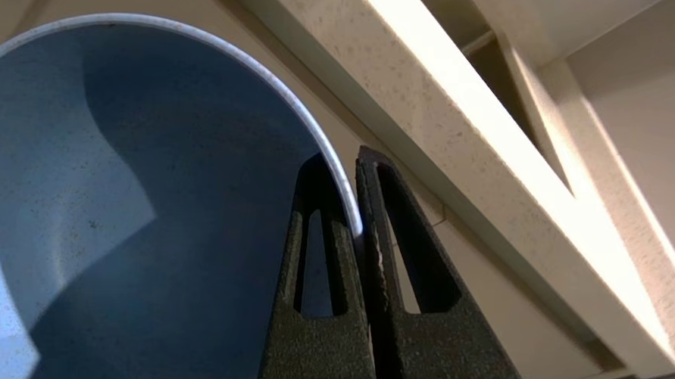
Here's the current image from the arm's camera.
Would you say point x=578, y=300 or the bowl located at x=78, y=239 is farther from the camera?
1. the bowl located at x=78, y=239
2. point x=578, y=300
2
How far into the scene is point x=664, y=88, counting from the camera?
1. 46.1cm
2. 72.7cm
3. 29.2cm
2
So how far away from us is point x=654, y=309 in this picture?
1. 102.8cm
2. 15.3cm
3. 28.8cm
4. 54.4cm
4
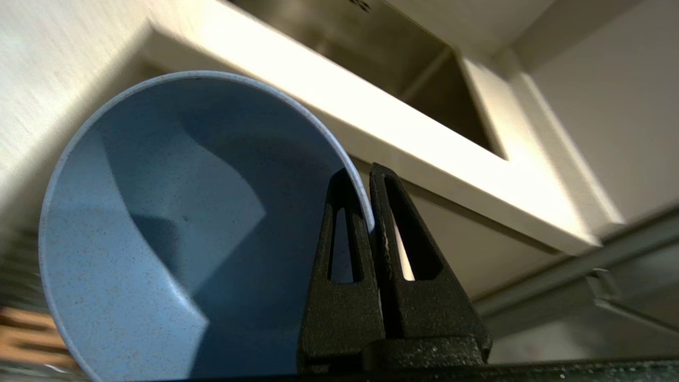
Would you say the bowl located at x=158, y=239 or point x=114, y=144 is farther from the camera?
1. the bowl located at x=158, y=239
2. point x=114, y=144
1
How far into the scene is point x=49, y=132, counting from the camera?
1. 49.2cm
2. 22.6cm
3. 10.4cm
2
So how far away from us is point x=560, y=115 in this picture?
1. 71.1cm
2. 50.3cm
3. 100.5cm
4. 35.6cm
1
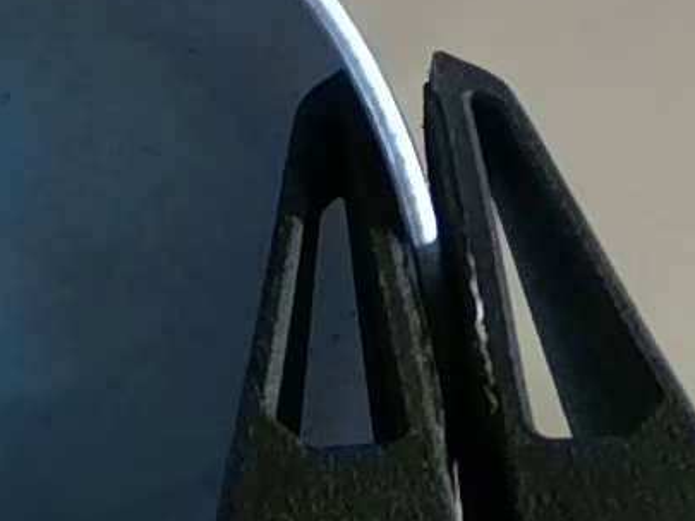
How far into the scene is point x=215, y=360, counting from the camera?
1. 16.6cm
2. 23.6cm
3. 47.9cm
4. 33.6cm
1
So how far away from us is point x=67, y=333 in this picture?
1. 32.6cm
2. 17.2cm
2
